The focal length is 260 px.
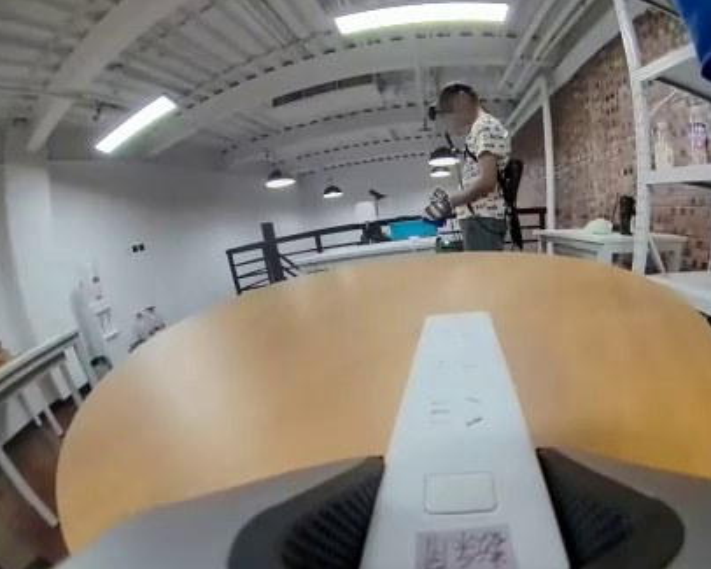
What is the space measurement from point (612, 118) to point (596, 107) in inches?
9.93

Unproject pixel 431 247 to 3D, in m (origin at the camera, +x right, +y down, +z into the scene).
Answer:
(0.369, -0.191, 1.288)

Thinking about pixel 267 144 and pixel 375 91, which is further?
pixel 267 144

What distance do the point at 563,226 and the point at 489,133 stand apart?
6.746 ft

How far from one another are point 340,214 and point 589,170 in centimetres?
383.6

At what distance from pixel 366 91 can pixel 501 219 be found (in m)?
2.462

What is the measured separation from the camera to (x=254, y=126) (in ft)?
11.892

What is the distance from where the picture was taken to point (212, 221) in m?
4.086

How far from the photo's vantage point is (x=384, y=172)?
452.0 centimetres

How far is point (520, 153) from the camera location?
317.7 centimetres

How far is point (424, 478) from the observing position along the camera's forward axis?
0.083 meters

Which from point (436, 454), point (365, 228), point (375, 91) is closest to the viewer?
point (436, 454)

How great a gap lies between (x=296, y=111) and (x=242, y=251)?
1742 mm

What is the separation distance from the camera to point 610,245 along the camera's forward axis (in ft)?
2.681

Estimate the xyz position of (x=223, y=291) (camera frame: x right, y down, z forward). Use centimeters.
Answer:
(-202.9, 6.7, 417.6)

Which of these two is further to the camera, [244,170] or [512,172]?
[244,170]

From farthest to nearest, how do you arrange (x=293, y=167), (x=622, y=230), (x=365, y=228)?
(x=293, y=167), (x=365, y=228), (x=622, y=230)

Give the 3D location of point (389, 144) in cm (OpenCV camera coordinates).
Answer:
(44.8, -232.6, 425.8)

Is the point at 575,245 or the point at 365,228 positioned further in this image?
the point at 365,228

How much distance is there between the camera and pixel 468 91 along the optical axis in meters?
1.224

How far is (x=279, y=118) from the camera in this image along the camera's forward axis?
3.261m

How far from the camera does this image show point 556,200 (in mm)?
2449

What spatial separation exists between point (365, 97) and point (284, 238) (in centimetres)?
183.3
